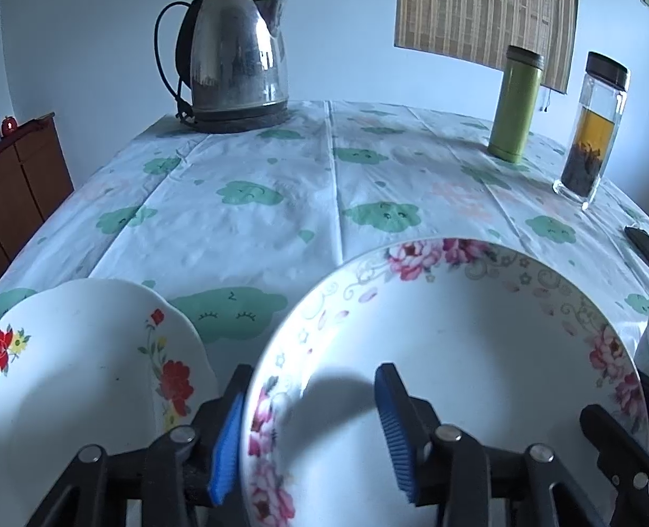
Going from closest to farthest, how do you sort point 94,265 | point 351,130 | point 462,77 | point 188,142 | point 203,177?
point 94,265
point 203,177
point 188,142
point 351,130
point 462,77

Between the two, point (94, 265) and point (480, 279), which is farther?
point (94, 265)

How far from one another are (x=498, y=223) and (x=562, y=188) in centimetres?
20.0

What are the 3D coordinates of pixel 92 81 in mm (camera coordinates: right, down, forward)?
(-1368, -1138, 1334)

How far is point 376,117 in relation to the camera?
0.518 m

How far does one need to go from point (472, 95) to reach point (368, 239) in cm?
180.0

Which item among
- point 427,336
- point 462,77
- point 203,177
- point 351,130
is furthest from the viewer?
point 462,77

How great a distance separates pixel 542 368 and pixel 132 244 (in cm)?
28.3

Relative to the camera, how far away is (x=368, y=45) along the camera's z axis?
4.545ft

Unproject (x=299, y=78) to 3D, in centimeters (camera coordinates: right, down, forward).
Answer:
(-12.5, -97.1, 149.4)

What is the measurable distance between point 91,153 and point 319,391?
2.297 meters

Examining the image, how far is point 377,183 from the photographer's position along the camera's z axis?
1.011 ft

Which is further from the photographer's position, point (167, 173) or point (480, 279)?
point (167, 173)

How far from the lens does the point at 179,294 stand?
0.604 ft

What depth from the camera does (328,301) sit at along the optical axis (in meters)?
0.126

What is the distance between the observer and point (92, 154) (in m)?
1.643

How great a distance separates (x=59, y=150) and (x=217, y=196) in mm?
2234

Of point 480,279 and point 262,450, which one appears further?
point 480,279

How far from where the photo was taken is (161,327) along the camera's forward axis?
0.135m

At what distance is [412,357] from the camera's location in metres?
0.137

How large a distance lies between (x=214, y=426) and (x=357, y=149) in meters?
0.365

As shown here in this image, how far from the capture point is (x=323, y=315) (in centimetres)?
12.5

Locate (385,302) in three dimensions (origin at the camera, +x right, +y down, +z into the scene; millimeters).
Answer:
(27, 17, 141)
